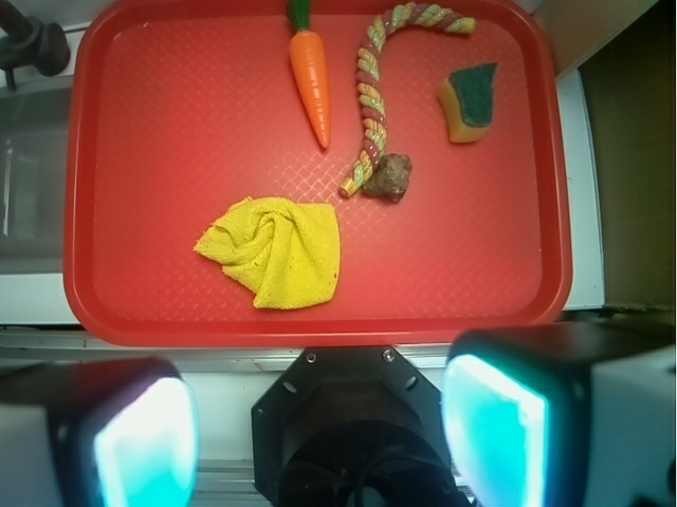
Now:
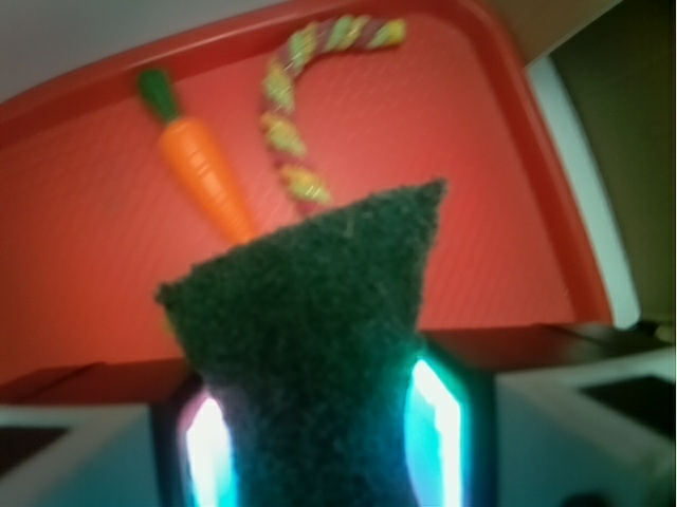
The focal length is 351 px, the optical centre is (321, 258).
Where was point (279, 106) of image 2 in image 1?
[373, 44]
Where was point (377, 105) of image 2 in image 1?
[439, 69]
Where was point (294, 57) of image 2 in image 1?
[393, 19]
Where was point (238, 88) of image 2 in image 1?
[349, 30]
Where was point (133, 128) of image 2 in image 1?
[273, 33]
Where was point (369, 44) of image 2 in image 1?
[447, 28]
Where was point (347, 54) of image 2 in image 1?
[430, 31]
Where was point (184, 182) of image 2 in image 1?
[295, 70]
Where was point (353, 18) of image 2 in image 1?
[440, 8]
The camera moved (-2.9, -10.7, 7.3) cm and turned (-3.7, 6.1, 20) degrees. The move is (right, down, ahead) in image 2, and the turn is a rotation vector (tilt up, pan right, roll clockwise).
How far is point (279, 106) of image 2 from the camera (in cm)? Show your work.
In image 1: (373, 44)
Lens distortion: too large to triangulate
Depth by eye ~ 19.5 cm
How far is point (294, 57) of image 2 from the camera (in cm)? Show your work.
In image 1: (393, 19)
Lens distortion: too large to triangulate
Depth by eye ~ 19.6 cm
